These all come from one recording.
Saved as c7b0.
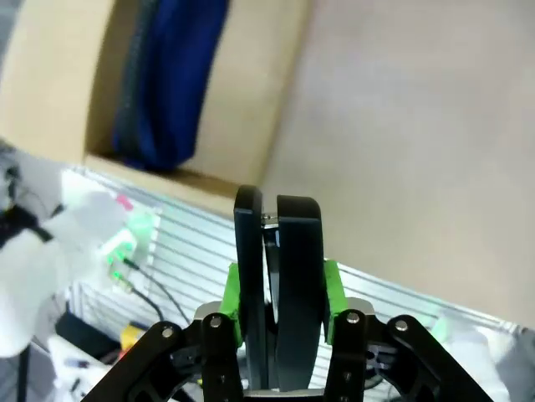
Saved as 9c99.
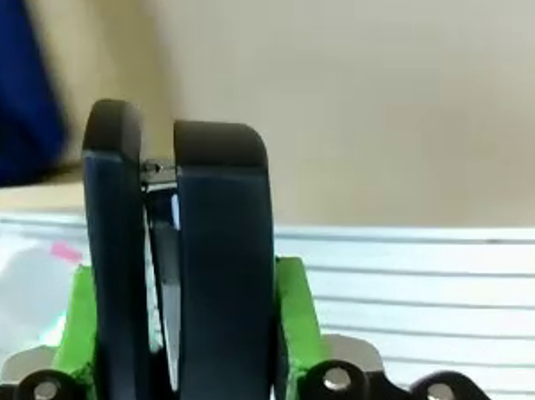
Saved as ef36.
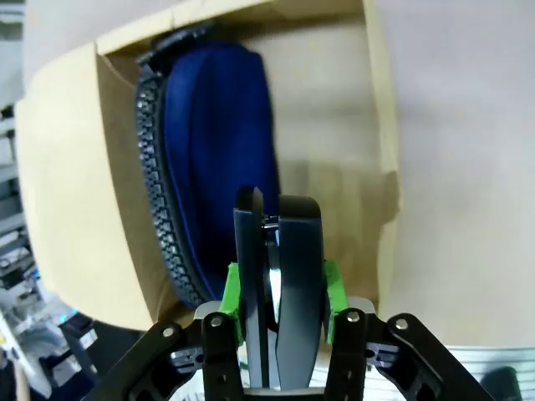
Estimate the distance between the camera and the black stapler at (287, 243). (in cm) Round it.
Estimated at 13 cm.
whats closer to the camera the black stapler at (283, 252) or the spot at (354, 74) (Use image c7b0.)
The nearer one is the black stapler at (283, 252).
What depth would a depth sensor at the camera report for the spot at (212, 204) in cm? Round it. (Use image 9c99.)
The depth is 12 cm.
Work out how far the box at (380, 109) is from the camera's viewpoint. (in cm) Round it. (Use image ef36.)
20 cm.
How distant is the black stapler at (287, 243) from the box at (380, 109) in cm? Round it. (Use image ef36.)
It's about 13 cm.
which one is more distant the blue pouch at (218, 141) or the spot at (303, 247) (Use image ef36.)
That would be the blue pouch at (218, 141).
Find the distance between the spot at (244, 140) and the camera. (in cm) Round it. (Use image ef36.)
Roughly 21 cm.
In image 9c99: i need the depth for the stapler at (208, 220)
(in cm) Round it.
That's 12 cm.
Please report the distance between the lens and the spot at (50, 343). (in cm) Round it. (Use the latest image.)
168 cm from the camera.
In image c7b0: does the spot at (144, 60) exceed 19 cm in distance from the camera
yes
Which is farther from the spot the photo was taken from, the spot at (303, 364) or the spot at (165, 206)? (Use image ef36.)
The spot at (165, 206) is more distant.
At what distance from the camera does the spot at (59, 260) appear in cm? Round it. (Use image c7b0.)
39 cm or so.
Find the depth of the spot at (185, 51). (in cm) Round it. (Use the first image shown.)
The depth is 27 cm.
